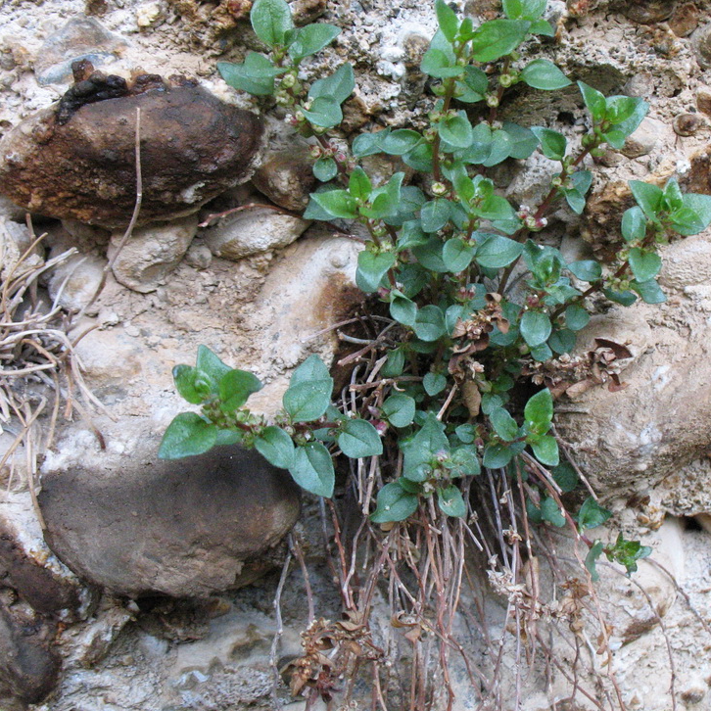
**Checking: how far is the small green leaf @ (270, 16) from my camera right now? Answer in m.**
About 0.333 m from the camera.

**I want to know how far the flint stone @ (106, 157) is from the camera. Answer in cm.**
34.0 cm or so.

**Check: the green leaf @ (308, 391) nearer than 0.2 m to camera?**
no

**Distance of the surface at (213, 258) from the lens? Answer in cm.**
It's 39.3 cm away.

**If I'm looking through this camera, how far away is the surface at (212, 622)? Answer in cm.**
It's roughly 40.4 cm from the lens.

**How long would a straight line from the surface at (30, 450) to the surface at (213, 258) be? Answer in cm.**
Looks like 11.0 cm.

